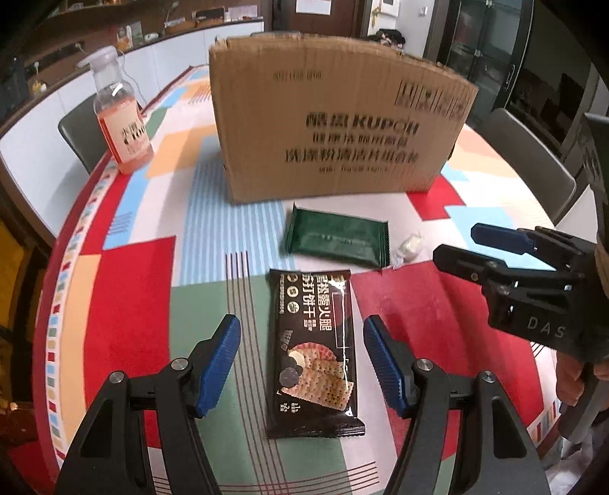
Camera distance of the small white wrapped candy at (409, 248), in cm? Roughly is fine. 21 centimeters
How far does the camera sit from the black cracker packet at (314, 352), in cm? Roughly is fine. 14 centimeters
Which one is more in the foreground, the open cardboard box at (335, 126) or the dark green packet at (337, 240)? the open cardboard box
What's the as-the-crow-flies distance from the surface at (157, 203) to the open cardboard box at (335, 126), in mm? 207 millimeters
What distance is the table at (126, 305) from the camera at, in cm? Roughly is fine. 16 centimeters
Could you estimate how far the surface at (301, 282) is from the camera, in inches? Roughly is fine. 7 inches
